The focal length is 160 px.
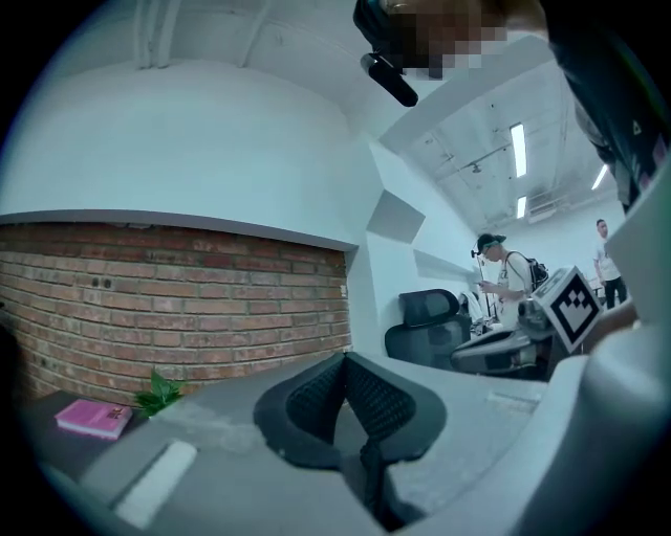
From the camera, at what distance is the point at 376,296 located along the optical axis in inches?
26.31

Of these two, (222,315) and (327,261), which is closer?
(222,315)

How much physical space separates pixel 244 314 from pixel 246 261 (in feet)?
0.688

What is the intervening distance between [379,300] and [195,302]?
0.715 meters

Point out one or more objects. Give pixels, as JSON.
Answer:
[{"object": "person", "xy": [505, 275]}]

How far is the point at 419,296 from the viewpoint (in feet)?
2.262

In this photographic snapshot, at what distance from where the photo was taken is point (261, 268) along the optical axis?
60.8cm

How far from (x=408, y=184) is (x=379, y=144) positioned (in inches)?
12.23

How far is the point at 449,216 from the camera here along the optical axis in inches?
82.43

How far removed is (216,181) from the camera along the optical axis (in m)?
0.437

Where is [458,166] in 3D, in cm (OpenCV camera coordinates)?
(203.2, -176.3, 200.3)

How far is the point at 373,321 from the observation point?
0.653 metres

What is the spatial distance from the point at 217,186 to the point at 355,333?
84.8 cm

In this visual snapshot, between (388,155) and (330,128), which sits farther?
(330,128)

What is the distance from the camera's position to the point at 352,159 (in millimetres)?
820

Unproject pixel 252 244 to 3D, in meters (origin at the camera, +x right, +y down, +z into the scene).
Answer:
(-0.360, -0.110, 0.606)

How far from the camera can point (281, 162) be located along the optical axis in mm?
612

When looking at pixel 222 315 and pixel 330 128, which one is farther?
pixel 330 128
